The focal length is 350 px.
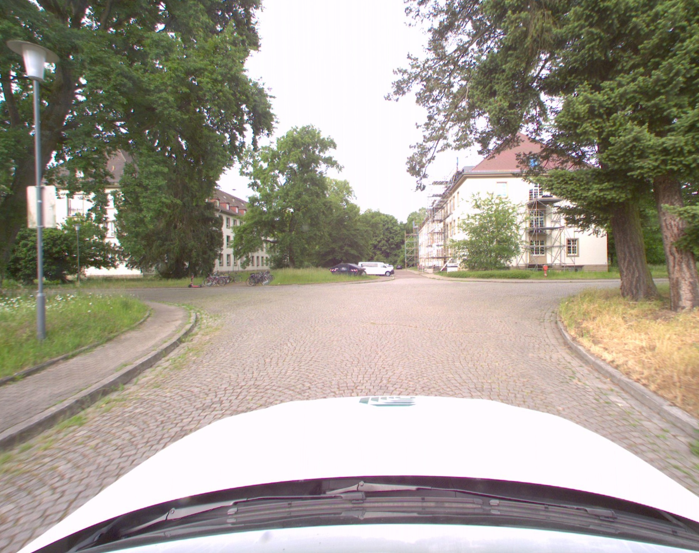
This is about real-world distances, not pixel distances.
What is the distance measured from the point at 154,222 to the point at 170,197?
1283 millimetres

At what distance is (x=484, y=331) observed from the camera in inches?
295

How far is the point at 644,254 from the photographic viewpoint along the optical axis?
8.32 m

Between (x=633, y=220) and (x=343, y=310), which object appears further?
(x=343, y=310)

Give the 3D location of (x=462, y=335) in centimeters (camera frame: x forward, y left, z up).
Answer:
(715, -241, -122)

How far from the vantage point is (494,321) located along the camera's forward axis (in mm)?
8736

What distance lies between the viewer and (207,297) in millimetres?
19783

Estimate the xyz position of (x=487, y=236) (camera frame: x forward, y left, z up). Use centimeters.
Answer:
(3457, -1439, 410)

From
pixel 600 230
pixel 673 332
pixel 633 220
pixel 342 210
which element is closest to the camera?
pixel 673 332

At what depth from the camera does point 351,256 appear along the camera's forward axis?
216 feet

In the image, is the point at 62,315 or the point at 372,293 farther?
the point at 372,293

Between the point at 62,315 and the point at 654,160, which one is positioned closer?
the point at 654,160

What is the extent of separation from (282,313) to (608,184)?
9684mm

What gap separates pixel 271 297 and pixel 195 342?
10.2m

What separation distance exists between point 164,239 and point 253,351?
32195mm

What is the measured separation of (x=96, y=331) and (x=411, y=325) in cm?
700

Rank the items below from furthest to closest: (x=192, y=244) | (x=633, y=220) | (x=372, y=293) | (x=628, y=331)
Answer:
(x=192, y=244) → (x=372, y=293) → (x=633, y=220) → (x=628, y=331)

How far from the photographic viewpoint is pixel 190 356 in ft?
21.9

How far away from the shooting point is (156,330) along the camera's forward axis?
9.37 meters

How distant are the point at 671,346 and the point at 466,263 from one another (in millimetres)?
32465

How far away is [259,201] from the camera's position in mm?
49690

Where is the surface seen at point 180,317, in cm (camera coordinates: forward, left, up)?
(1184, 538, -128)

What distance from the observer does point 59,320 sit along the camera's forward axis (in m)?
7.80
